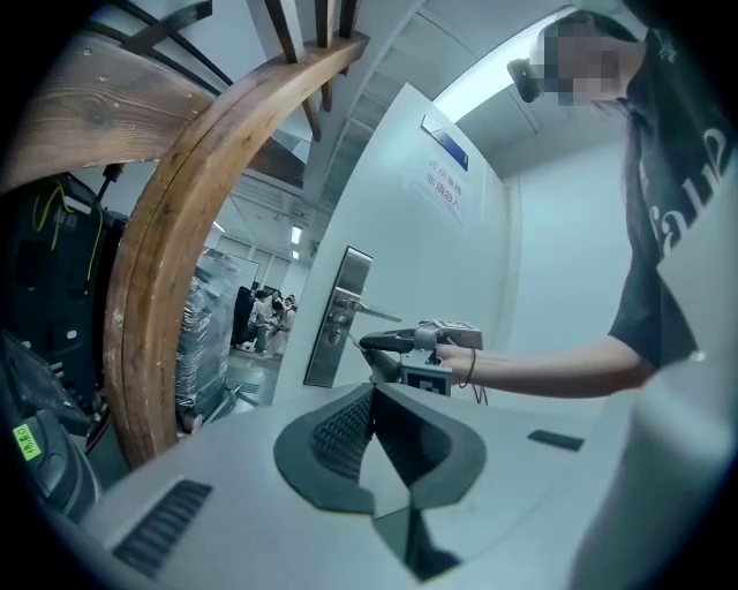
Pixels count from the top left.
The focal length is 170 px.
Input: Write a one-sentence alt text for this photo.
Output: A fisheye view past dark gripper jaws shows a person in a dark printed top holding a device near a white door, with a curved wooden beam on the left.
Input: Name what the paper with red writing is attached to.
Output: The white door
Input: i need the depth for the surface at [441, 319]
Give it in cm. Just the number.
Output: 56.7
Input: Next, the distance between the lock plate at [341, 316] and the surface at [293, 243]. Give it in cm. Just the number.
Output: 386.0
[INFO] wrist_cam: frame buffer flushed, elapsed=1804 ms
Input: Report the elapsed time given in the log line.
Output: 1804 ms
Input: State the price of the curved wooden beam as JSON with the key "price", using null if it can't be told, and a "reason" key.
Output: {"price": null, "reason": "The photo doesn't show what the beam cost."}
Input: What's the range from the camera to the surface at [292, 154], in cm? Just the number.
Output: 111.9
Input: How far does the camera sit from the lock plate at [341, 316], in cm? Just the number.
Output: 40.3
